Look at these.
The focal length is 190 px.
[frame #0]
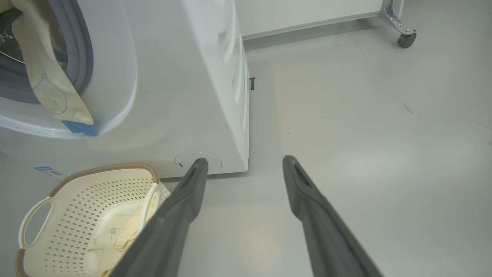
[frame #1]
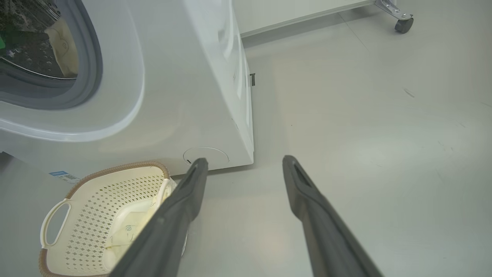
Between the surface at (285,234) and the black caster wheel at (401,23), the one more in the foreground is the surface at (285,234).
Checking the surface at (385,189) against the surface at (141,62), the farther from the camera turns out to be the surface at (385,189).
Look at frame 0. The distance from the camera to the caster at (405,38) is 67.4 centimetres.
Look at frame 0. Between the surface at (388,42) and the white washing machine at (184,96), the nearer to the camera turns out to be the white washing machine at (184,96).
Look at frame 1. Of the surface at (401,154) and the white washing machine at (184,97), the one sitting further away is the surface at (401,154).
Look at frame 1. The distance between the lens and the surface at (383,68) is 61.6 centimetres.
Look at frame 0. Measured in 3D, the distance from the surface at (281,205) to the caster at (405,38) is 77.0 centimetres.
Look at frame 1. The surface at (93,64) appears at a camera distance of 28.1 centimetres.
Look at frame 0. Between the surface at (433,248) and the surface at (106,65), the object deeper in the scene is the surface at (433,248).
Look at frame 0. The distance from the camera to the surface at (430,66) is 61.3 centimetres.
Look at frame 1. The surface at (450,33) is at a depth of 63.3 centimetres.
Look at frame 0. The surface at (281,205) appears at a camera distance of 43.6 centimetres.
